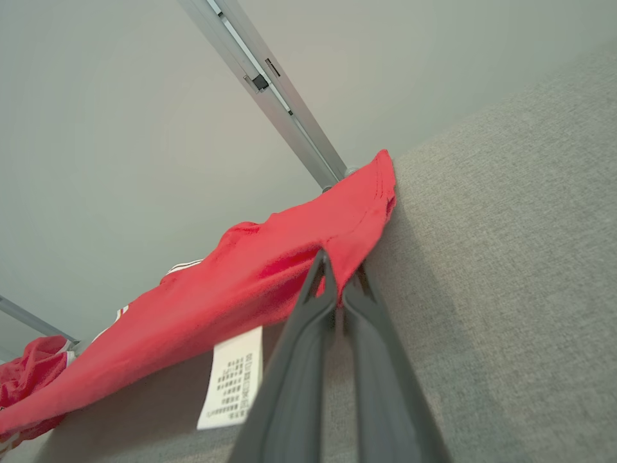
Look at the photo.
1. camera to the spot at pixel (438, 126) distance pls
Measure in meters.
0.605 meters
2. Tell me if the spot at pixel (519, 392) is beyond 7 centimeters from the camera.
Yes
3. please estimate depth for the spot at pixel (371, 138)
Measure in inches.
24.9 inches
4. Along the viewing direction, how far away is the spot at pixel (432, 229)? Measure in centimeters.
20.6 centimeters
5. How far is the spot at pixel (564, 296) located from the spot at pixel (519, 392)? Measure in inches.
1.9 inches
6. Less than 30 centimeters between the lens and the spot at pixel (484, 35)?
No
